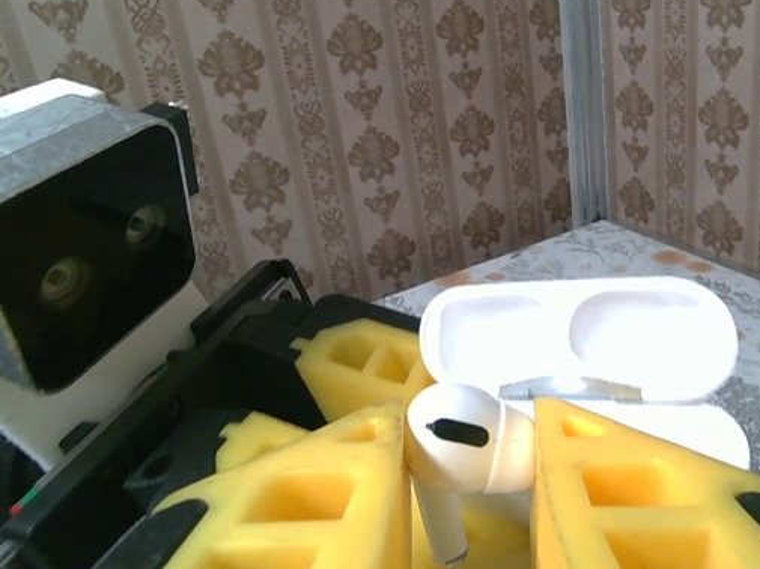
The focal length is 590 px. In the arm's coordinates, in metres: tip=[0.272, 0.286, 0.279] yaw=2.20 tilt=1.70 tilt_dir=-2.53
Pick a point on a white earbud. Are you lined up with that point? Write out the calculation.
White earbud: pixel (468, 441)
Where the gripper would land if it went straight down: (469, 431)
Gap right in the picture ≈ 0.000 m
Gap up in the picture ≈ -0.011 m
Picture right, in the arm's axes = (cos(yaw), sin(yaw)) = (cos(2.20), sin(2.20)) = (-0.589, 0.808)
Picture up, in the arm's axes = (-sin(yaw), cos(yaw)) = (-0.808, -0.589)
Move = gap right × picture right + gap up × picture up = 0.000 × (-0.589, 0.808) + (-0.011) × (-0.808, -0.589) = (0.009, 0.006) m
Goal = tip + move = (0.272, 0.286) + (0.009, 0.006) = (0.281, 0.292) m
Length of the move = √(0.009² + 0.006²) = 0.011 m
Lined up (within 0.02 m)? 0.011 < 0.02, so yes
